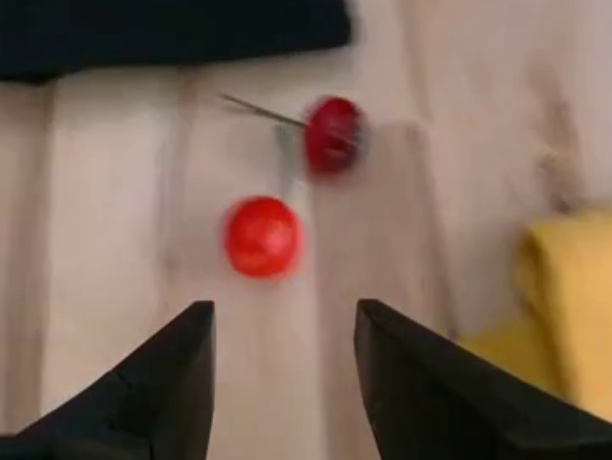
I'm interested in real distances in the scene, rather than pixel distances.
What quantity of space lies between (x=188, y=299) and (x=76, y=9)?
10.6cm

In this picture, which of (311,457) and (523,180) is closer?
(311,457)

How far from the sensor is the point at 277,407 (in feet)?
0.543

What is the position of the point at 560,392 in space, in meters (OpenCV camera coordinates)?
(0.067, 0.043, 0.154)

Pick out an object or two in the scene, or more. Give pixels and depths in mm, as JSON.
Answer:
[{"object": "red ball", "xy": [264, 237], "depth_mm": 162}, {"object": "dark red berry", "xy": [332, 131], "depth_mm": 168}]

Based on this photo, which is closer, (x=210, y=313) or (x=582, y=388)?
(x=210, y=313)

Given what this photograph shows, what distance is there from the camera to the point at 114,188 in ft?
0.586

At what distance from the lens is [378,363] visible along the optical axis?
0.303 feet

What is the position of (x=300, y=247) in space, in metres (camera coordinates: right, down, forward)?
(-0.002, 0.006, 0.175)

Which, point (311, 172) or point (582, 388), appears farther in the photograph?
point (311, 172)

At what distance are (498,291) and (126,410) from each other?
0.140 metres

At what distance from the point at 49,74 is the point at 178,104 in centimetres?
4.5

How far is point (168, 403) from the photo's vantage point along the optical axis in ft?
0.210

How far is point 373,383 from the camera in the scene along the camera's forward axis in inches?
3.75

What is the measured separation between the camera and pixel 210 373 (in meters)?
0.092

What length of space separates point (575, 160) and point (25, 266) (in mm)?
184

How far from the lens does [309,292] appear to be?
0.174 metres

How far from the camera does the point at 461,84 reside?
0.193 m
